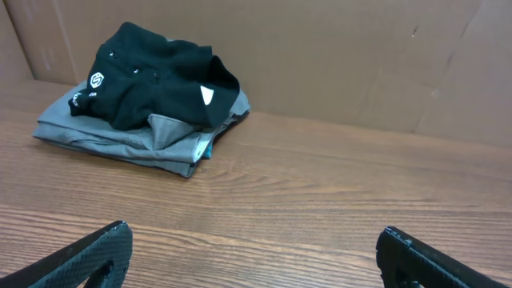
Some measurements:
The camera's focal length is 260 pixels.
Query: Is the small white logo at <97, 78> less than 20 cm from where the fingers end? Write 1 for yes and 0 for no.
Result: 0
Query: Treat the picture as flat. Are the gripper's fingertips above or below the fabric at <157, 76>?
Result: below
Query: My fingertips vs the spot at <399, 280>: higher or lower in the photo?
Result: higher
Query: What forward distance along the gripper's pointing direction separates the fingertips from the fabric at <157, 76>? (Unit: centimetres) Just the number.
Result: 36.1
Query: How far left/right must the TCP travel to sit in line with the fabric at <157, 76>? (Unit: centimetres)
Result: 16.4 left
